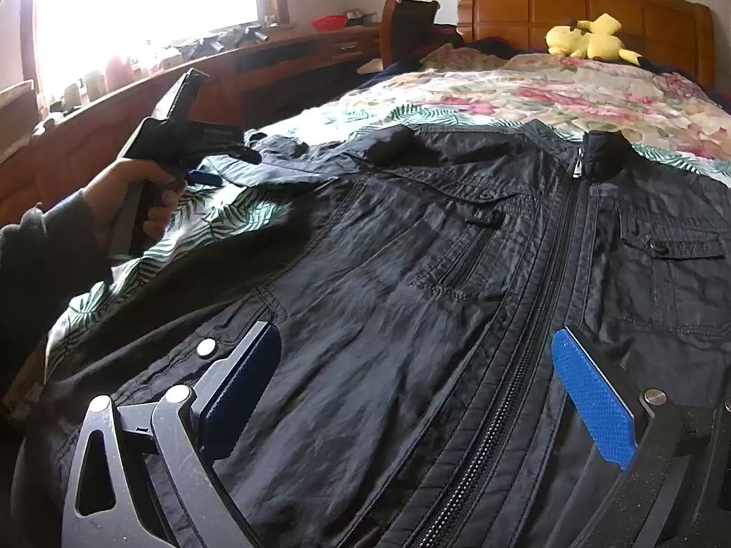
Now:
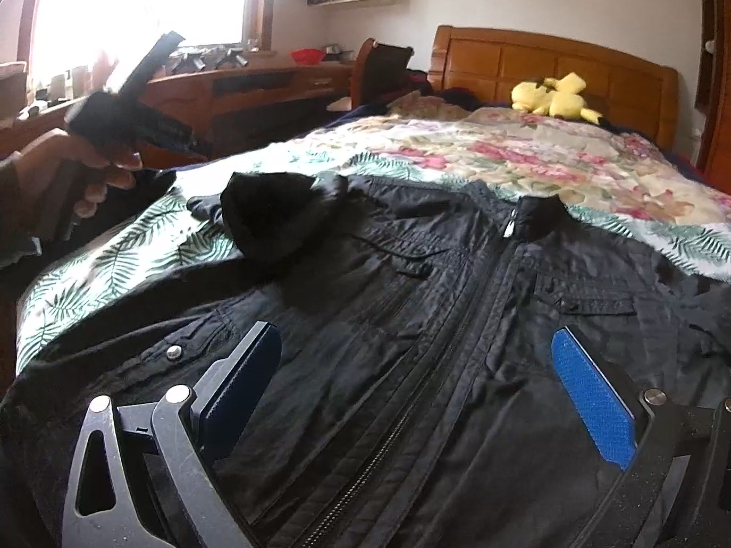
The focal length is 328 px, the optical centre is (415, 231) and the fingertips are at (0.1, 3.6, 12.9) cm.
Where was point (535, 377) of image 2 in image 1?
[641, 335]
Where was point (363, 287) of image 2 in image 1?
[429, 244]
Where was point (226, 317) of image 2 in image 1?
[268, 295]
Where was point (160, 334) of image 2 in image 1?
[190, 327]
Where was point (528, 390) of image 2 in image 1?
[638, 351]
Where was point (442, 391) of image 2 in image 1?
[542, 361]
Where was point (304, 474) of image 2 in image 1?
[386, 494]
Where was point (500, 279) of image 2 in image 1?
[582, 222]
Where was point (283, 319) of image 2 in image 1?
[337, 290]
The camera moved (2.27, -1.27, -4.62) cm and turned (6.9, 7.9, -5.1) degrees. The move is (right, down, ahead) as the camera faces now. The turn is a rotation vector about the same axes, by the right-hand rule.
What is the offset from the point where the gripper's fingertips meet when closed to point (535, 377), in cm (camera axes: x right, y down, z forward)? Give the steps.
Match in image 1: (641, 335)
Lens distortion: too large to triangulate
Depth ≈ 21.8 cm
Right of the camera ≈ 9.1 cm
Down from the camera ≈ 11.0 cm
From the fingertips = (right, down, depth) - fingertips = (9.1, 11.0, 21.8) - (0.1, 3.6, 12.9) = (9.0, 7.4, 8.9) cm
Would closing now pinch that exact spot? no
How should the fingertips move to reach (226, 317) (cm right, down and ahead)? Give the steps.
Match in image 1: (268, 295)
Lens distortion: too large to triangulate
Depth ≈ 23.6 cm
Right of the camera ≈ -15.9 cm
Down from the camera ≈ 7.2 cm
From the fingertips = (right, down, depth) - fingertips = (-15.9, 7.2, 23.6) - (0.1, 3.6, 12.9) = (-16.0, 3.6, 10.7) cm
Would closing now pinch that exact spot? no
